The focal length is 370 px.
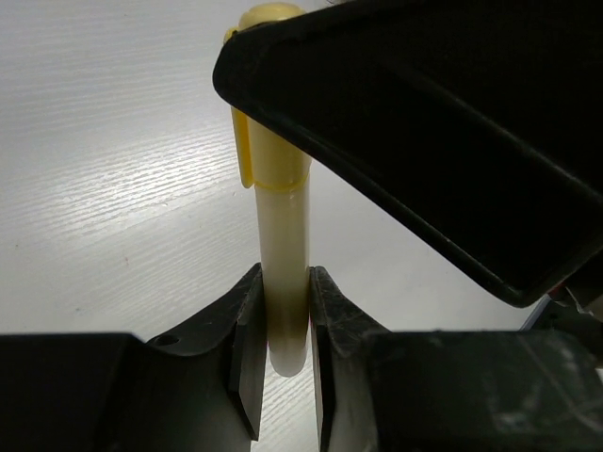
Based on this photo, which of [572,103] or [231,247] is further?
[231,247]

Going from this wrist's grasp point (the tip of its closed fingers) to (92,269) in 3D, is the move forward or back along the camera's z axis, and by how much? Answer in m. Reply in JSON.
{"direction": "forward", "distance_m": 0.065}

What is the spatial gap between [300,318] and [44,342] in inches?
2.38

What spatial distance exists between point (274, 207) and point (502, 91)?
5.5 cm

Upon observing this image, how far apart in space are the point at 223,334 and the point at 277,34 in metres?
0.061

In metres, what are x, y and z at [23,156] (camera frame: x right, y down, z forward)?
(-0.162, -0.043, 0.210)

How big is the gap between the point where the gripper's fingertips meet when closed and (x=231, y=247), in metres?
0.123

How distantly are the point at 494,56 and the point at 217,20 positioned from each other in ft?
0.999

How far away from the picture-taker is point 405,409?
0.031 m

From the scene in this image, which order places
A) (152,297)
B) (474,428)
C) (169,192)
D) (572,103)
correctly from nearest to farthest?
1. (474,428)
2. (572,103)
3. (152,297)
4. (169,192)

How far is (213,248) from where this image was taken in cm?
25.6

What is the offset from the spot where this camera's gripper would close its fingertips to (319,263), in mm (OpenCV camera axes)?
(19, 10, 151)

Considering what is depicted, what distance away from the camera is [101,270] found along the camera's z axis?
217mm

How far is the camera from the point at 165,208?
0.246 m

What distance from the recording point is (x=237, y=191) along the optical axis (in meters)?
0.277

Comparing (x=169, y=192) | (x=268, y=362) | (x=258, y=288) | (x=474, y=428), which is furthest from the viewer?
(x=169, y=192)

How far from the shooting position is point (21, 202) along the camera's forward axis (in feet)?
0.670

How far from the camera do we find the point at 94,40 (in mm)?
248

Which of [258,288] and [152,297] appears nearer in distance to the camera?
[258,288]

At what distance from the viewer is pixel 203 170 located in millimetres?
266

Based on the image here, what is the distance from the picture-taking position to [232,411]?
0.062 meters

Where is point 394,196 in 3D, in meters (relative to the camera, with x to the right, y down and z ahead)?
(0.018, -0.007, 0.075)

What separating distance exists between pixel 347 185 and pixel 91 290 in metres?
0.218

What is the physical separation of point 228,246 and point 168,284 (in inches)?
1.94

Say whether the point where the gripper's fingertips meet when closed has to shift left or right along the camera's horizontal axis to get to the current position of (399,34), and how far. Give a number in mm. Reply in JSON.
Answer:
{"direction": "right", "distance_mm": 23}

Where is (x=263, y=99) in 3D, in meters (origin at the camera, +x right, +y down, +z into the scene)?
(-0.008, -0.027, 0.075)

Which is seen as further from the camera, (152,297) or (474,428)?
(152,297)
